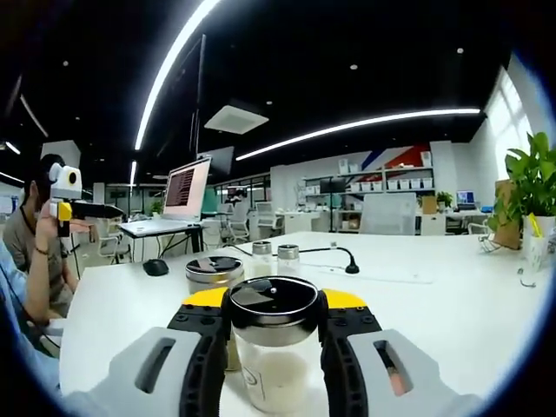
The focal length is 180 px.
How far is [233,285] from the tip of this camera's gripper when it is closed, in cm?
4.9

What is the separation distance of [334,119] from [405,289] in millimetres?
3948

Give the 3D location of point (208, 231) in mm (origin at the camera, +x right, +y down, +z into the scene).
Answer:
(-795, 278, 2057)

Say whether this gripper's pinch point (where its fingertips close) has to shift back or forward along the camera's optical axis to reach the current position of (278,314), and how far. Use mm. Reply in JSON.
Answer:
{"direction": "back", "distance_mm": 54}

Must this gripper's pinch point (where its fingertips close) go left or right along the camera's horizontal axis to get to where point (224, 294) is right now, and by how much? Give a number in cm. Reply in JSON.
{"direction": "left", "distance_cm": 4.1}

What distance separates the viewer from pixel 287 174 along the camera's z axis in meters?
5.68

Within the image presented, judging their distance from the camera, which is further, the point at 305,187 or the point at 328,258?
the point at 305,187

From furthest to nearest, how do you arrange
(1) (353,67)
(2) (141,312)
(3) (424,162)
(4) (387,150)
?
(4) (387,150)
(3) (424,162)
(1) (353,67)
(2) (141,312)

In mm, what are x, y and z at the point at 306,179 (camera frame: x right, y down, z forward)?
(897, -857, 5395)

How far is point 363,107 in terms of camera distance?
9.477 feet

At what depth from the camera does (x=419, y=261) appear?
0.40 meters

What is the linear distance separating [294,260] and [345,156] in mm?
5558

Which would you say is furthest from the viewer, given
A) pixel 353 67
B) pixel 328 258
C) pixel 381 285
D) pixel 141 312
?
pixel 353 67

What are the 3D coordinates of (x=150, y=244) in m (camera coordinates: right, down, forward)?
(-0.650, 0.189, 0.776)

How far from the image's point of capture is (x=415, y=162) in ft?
12.18

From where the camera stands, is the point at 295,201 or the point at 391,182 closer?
the point at 391,182

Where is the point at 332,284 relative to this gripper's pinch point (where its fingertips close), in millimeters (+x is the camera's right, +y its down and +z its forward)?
(110, 110, 232)

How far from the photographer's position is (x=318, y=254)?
0.61m

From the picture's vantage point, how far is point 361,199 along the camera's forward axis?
4.84m

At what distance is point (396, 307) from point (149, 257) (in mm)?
1008

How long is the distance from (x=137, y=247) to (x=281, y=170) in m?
5.28

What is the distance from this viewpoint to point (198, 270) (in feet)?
0.46

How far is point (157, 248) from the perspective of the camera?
802 millimetres

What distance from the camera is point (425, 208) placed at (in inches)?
79.72

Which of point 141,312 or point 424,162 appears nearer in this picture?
point 141,312

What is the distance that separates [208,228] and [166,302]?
188.5cm

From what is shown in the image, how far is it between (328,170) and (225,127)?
129.88 inches
